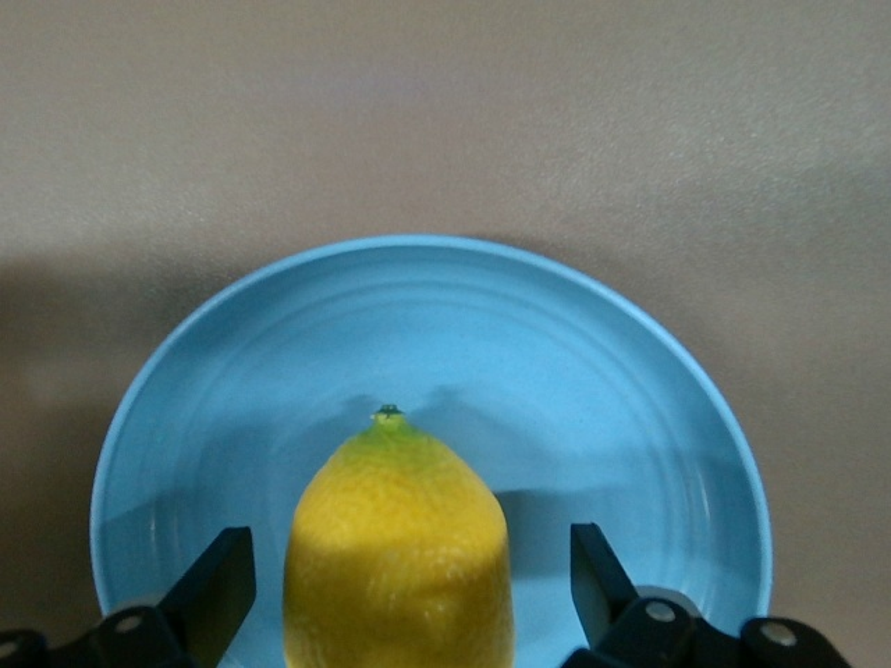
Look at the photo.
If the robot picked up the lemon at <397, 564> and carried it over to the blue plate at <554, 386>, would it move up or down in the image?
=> up
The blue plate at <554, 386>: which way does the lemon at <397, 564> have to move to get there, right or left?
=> right
